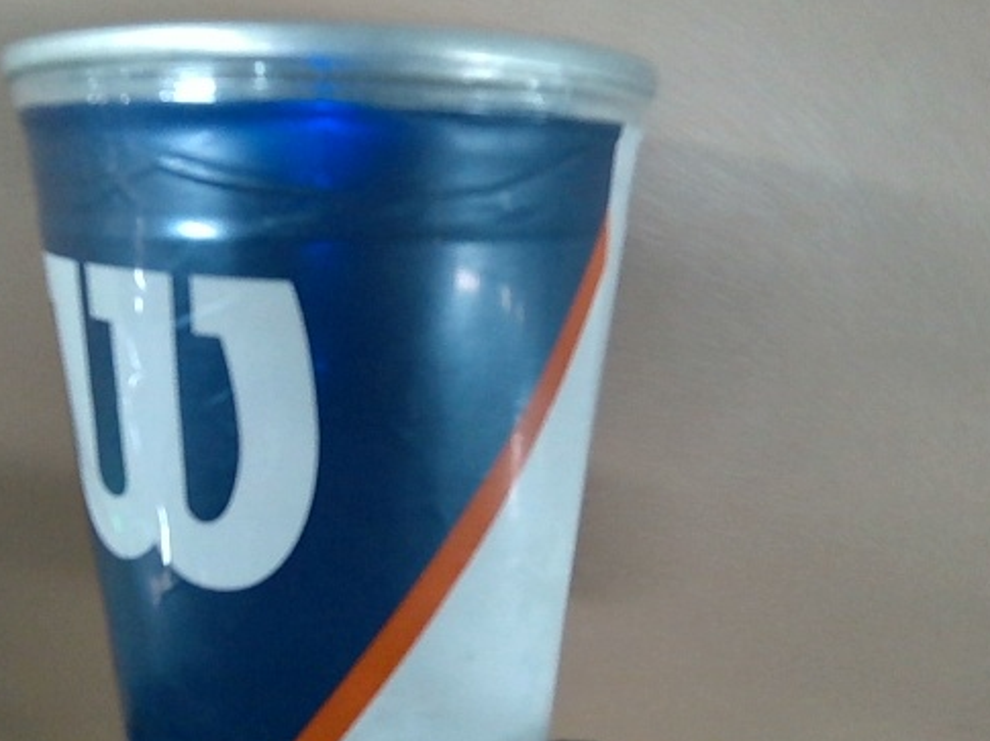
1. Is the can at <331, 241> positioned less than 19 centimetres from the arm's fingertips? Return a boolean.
True
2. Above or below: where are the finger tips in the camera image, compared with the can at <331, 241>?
Below
